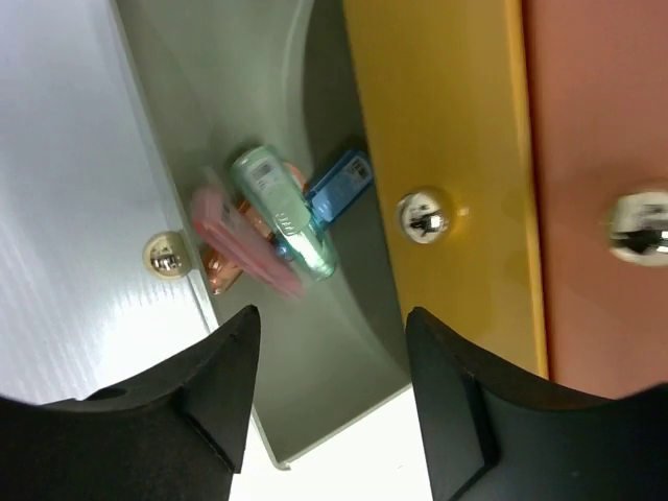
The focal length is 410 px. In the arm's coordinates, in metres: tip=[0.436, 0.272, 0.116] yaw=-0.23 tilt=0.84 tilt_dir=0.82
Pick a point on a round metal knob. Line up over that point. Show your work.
Round metal knob: at (639, 221)
Going straight down, the gripper lands at: (254, 273)
Error right in the image ≈ 0.039 m
Error up in the image ≈ 0.037 m
Image right, in the arm's axes = (cos(yaw), sin(yaw)) = (cos(-0.23), sin(-0.23)) = (0.974, -0.228)
Image up, in the arm's axes = (-sin(yaw), cos(yaw)) = (0.228, 0.974)
Move = error right × image right + error up × image up = 0.039 × (0.974, -0.228) + 0.037 × (0.228, 0.974) = (0.046, 0.027) m
Goal = tip + move = (0.436, 0.272) + (0.046, 0.027) = (0.482, 0.299) m
Length of the move = √(0.046² + 0.027²) = 0.053 m
Lined up before moving (within 0.02 m)? 0.053 ≥ 0.02, so no
